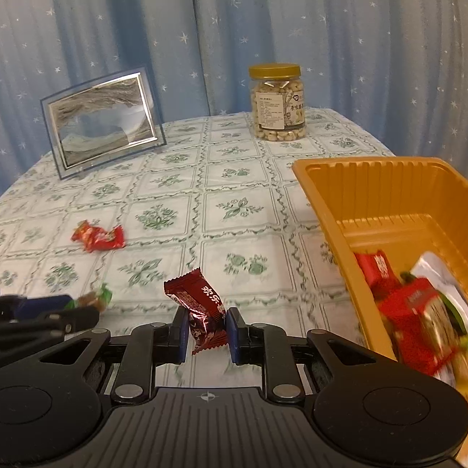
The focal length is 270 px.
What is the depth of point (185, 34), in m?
0.499
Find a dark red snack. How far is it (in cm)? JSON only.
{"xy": [189, 289], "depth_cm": 14.6}
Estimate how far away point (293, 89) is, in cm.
38.5
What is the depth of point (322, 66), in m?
0.533
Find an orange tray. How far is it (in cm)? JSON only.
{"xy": [405, 207], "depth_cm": 24.8}
